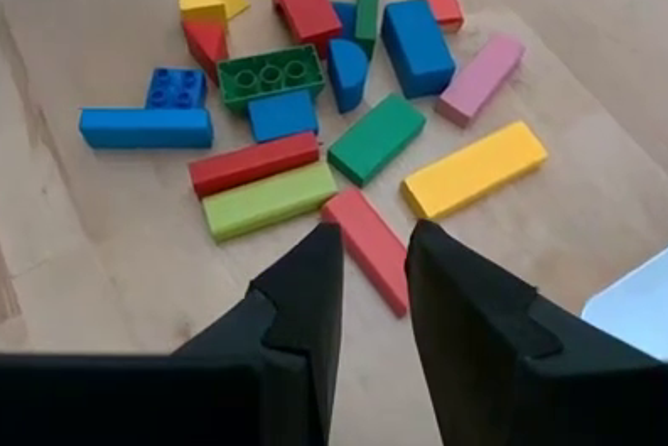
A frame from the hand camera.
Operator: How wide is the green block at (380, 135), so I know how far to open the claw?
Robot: approximately 3.2 centimeters
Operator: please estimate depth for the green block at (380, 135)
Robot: approximately 33.9 centimeters
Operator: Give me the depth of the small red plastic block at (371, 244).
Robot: approximately 30.4 centimeters
